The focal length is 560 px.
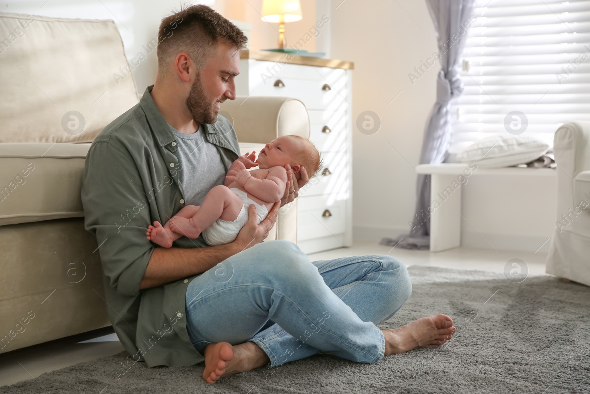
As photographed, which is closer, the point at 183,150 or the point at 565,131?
the point at 183,150

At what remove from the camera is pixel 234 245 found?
1310mm

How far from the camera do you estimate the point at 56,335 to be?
140cm

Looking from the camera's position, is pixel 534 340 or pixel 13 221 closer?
pixel 13 221

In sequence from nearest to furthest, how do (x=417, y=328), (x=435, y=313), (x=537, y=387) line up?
(x=537, y=387) < (x=417, y=328) < (x=435, y=313)

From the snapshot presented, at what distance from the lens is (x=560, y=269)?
7.50 feet

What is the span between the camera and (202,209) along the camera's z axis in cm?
126

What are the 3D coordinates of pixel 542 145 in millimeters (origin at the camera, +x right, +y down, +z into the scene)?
(1247, -260, 2842)

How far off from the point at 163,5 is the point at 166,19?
63.2 inches

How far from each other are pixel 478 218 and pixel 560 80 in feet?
2.91

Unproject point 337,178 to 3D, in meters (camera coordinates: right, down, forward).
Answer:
(0.23, -0.10, 3.12)

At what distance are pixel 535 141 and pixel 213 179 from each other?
2037mm

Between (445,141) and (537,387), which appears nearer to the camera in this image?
(537,387)

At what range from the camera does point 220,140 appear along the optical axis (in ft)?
4.81

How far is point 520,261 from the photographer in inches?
112

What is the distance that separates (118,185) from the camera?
1.18 meters

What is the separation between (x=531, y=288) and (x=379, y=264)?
1060 mm

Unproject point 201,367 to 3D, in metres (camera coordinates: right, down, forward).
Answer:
(-0.21, 0.39, 1.29)

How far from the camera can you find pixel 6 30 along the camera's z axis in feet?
6.07

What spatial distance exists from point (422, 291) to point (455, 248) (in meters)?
1.26

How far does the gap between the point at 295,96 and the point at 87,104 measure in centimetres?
117

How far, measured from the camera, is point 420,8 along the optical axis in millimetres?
3434

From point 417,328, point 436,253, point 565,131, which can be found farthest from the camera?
point 436,253
